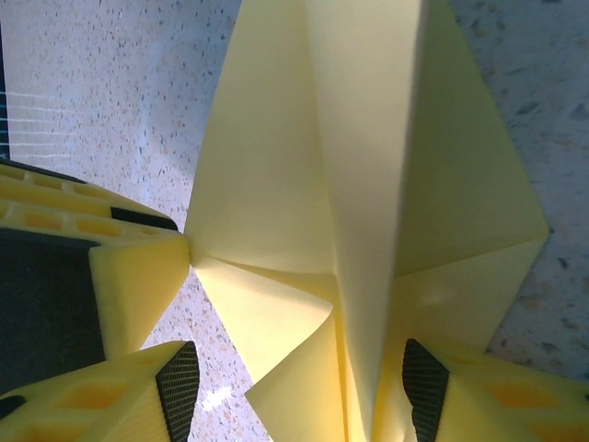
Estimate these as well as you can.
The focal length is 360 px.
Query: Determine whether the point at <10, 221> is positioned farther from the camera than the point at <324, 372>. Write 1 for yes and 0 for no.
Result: 0
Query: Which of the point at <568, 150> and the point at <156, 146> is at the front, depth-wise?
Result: The point at <568, 150>.
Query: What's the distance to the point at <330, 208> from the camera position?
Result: Roughly 11.4 cm.
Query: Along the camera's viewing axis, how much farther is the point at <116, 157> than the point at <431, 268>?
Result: Roughly 13.9 cm.
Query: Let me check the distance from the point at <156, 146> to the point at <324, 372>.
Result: Roughly 14.2 cm.
